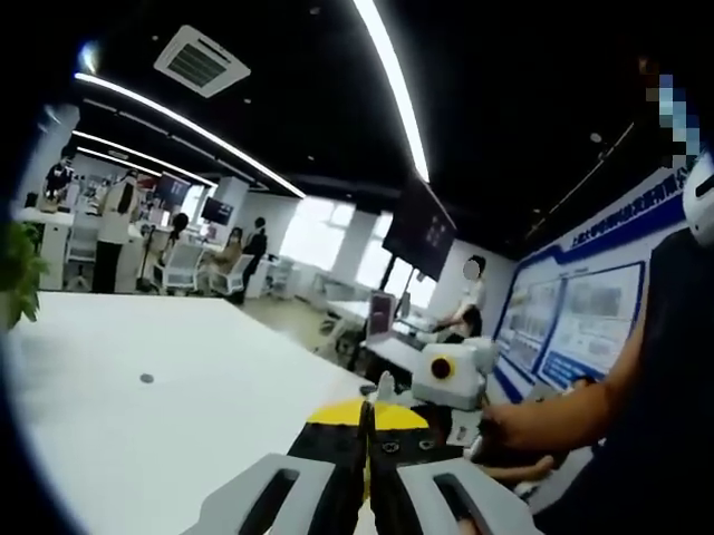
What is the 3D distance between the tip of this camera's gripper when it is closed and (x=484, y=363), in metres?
0.154

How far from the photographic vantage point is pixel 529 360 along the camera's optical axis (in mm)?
2063

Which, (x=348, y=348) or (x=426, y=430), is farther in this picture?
(x=348, y=348)

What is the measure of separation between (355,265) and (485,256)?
8.574 feet

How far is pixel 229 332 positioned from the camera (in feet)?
2.704

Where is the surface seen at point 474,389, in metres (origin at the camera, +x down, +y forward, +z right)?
(0.097, 0.200, 0.103)

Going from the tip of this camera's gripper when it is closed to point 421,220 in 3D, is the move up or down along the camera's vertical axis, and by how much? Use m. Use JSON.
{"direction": "up", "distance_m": 0.350}

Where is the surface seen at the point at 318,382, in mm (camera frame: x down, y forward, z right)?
(316, 750, -172)

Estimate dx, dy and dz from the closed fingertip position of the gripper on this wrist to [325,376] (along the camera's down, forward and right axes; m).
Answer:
(0.264, 0.690, -0.158)

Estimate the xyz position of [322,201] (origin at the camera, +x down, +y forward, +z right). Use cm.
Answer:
(-204.4, 508.6, -105.8)

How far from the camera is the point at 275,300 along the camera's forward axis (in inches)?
172.08

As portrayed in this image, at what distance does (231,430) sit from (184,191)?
11.392ft

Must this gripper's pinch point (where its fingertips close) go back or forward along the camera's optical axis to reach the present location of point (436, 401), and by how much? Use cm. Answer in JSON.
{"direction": "forward", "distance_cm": 9.8}

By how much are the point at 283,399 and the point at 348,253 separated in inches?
171.72

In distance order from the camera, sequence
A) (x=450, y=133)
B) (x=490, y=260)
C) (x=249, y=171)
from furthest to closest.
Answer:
(x=249, y=171)
(x=490, y=260)
(x=450, y=133)

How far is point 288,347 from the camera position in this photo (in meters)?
0.938

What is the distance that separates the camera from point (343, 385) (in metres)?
0.794

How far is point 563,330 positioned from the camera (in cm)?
159.3

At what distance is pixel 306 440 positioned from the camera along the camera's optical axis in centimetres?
6.7

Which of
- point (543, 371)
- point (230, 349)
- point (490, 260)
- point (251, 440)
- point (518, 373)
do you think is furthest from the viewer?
point (490, 260)

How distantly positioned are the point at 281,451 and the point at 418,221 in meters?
0.934

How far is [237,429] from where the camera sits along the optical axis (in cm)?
38.4

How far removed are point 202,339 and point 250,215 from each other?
227.59 inches

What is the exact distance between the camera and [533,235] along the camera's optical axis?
9.853ft

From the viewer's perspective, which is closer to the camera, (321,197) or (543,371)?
(543,371)

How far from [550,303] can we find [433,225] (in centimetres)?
204.3
